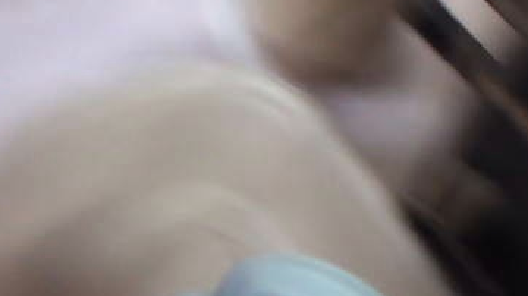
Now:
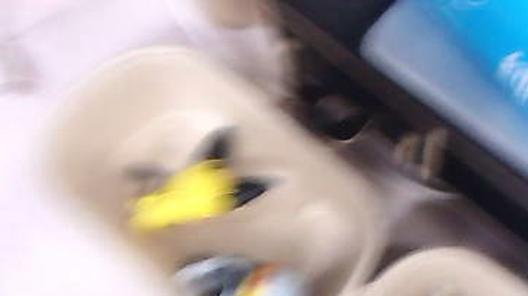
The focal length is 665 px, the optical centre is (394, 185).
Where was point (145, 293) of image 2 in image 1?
out of view
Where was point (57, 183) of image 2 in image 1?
out of view
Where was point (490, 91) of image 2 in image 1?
out of view
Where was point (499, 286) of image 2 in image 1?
out of view
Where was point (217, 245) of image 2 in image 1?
out of view
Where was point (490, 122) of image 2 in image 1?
out of view
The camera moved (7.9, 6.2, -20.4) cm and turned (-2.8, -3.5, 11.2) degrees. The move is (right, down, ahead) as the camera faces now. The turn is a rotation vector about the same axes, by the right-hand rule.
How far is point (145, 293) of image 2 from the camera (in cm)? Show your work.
In image 1: out of view, so can't triangulate
Estimated depth ≈ 38.0 cm
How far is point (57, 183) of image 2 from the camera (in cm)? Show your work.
In image 1: out of view, so can't triangulate
Estimated depth ≈ 35.5 cm
